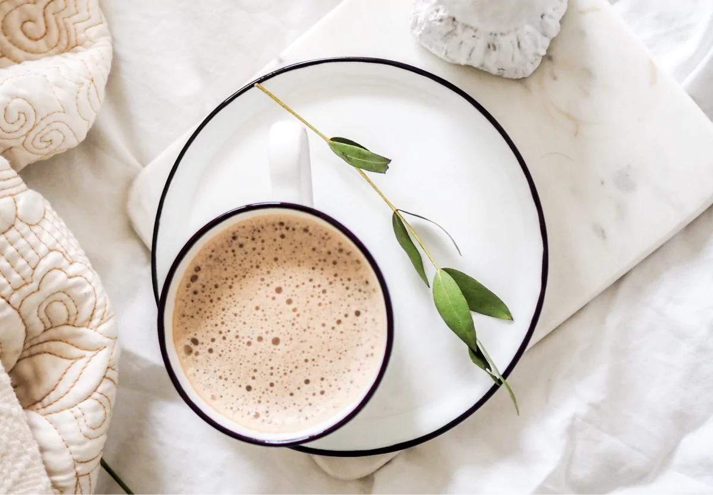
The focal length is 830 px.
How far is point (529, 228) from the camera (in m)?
0.344
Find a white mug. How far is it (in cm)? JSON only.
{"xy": [284, 202], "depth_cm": 31.0}
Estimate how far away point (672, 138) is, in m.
0.348
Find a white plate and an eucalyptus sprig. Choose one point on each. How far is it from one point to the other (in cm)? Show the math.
White plate: pixel (415, 180), depth: about 35.6 cm
Eucalyptus sprig: pixel (445, 280), depth: about 32.7 cm
Difference across the image: about 4.3 cm
Depth difference = 35.6 - 32.7 = 2.9 cm
Distance = sqrt(difference across the image^2 + depth difference^2) = sqrt(4.3^2 + 2.9^2) = 5.2 cm
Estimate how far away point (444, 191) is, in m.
0.355
